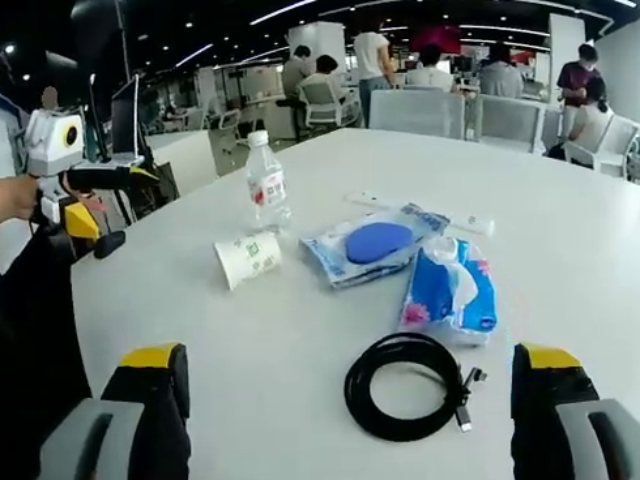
### Along the viewing direction, how far away is the paper cup? Measure in cm. Leave out the unit.
36.5

### Determine the physical width of the paper cup. Measure in cm. Leave out the unit.
5.6

### What is the depth value of the long white power strip? Measure in cm. Leave out the unit.
45.1

